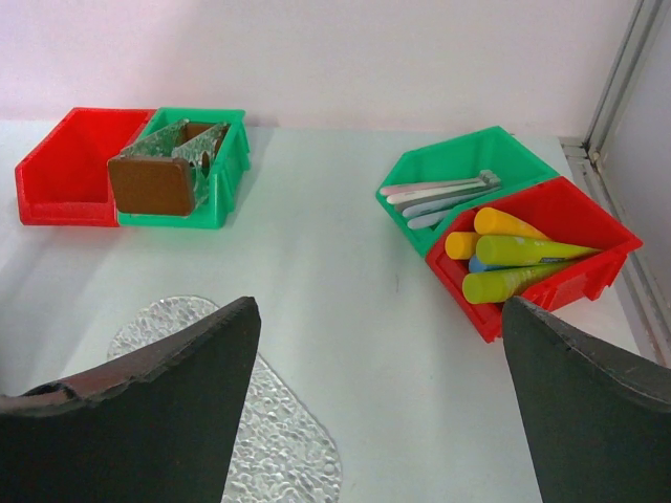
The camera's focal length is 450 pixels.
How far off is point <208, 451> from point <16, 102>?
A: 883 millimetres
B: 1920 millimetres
A
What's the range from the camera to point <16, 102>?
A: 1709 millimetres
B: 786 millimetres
B
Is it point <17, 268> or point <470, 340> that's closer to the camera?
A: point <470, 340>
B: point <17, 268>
A
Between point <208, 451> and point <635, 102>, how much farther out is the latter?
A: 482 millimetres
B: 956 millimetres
A
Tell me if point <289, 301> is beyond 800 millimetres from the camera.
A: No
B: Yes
A
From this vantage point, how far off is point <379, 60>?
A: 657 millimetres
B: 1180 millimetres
A
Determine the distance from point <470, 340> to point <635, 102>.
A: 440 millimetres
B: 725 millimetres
A
